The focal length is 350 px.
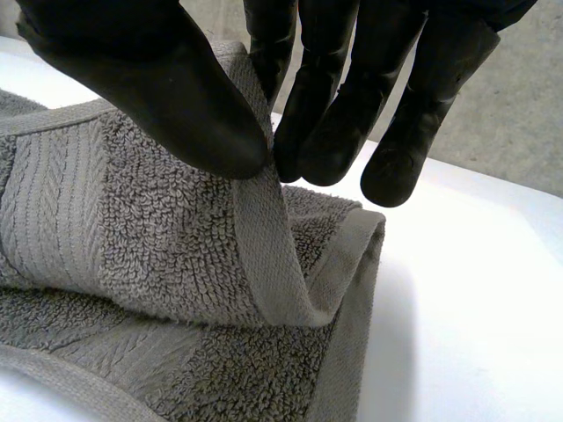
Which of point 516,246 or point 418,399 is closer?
point 418,399

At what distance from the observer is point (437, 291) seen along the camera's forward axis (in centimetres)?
27.0

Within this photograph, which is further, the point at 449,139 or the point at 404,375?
the point at 449,139

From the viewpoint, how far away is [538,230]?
401 mm

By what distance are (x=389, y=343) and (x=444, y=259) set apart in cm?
12.7

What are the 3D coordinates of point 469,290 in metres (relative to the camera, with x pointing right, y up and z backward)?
(0.154, -0.067, -0.278)

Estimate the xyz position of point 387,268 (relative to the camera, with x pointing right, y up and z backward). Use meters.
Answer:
(0.089, -0.050, -0.283)

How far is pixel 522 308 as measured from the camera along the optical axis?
27.3 centimetres

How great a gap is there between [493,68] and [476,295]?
0.405 m

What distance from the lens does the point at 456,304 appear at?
261 millimetres

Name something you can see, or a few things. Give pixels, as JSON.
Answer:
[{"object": "towel", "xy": [265, 255]}]

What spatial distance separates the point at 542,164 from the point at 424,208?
0.292m

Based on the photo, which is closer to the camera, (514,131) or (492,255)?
(492,255)

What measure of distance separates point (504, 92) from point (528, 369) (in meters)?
0.450

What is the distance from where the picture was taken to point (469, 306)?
26.2cm

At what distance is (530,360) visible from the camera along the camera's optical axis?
8.99 inches

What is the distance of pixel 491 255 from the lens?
0.332 metres

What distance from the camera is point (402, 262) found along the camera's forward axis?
29.3 cm
